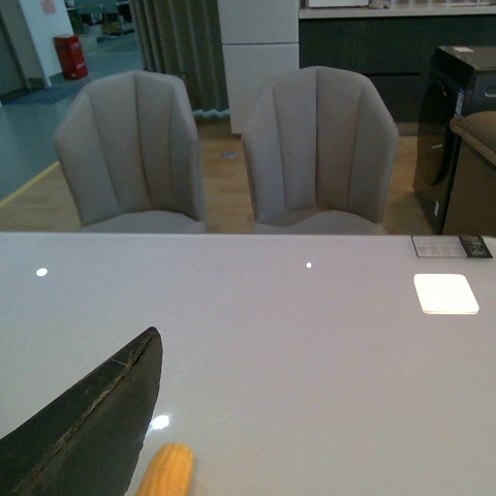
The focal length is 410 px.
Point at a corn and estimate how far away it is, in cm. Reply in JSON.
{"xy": [166, 477], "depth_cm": 37.2}
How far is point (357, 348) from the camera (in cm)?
58.0
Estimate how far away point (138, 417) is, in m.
0.087
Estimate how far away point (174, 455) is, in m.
0.398
